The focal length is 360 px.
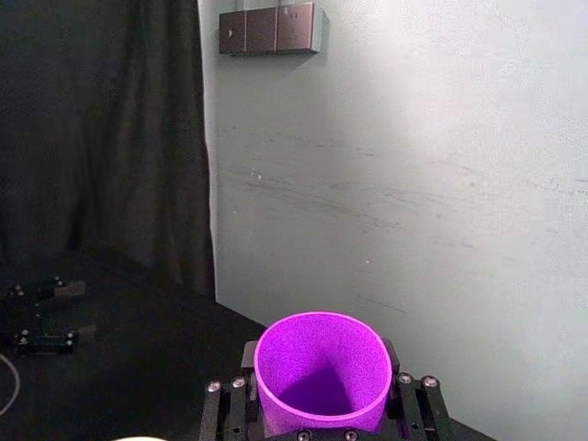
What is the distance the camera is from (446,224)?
2.258 ft

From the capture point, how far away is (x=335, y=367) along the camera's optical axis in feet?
0.53

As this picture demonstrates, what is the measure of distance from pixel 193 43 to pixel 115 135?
301mm

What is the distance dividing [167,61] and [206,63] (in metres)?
0.10

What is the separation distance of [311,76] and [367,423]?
77.0 cm

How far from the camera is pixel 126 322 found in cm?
59.6

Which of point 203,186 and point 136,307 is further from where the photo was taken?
point 203,186

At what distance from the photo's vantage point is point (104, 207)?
0.89m

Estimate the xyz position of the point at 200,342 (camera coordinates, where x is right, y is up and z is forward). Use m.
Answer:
(-0.144, -0.189, 0.561)

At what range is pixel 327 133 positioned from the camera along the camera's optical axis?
2.607ft

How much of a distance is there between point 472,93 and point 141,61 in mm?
734

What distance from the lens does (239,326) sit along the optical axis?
23.72 inches

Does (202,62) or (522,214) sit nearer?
(522,214)

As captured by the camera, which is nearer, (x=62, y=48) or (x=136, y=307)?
(x=136, y=307)

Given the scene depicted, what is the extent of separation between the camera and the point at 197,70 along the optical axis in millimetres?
921

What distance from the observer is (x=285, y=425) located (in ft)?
0.40

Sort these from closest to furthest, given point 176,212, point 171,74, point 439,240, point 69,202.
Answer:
point 439,240 < point 69,202 < point 171,74 < point 176,212

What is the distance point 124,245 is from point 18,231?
229 millimetres

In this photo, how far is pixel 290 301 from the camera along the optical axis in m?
0.96

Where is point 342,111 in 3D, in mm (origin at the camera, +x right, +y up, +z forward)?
(103, 231, 764)

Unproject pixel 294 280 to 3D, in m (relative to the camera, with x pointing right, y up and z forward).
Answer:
(0.003, -0.154, 0.936)

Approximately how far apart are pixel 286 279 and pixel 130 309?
1.365 feet

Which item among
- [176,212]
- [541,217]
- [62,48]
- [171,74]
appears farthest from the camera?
[176,212]
